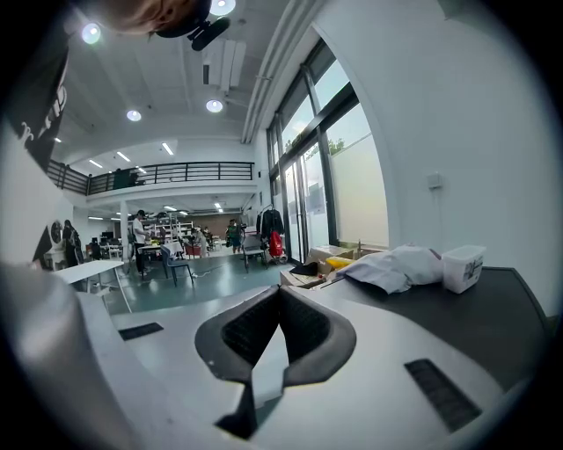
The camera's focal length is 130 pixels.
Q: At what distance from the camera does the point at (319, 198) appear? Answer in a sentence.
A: The picture puts the point at (319, 198) at a depth of 212 cm.
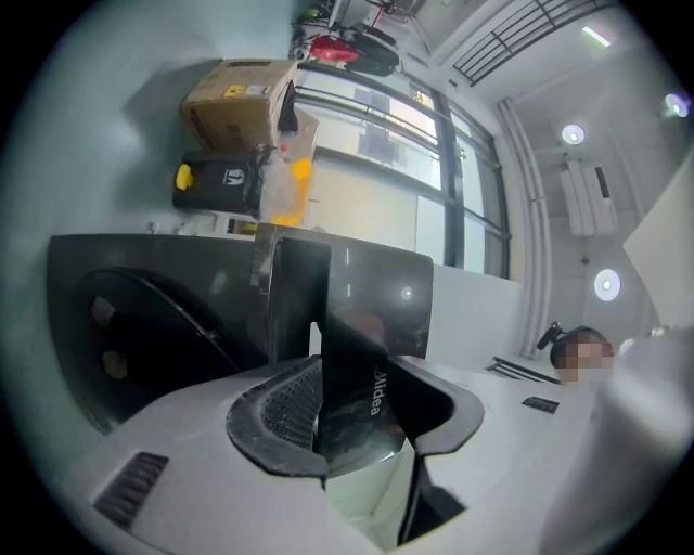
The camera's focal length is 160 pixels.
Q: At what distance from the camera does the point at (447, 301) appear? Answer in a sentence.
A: The picture puts the point at (447, 301) at a depth of 154 cm.
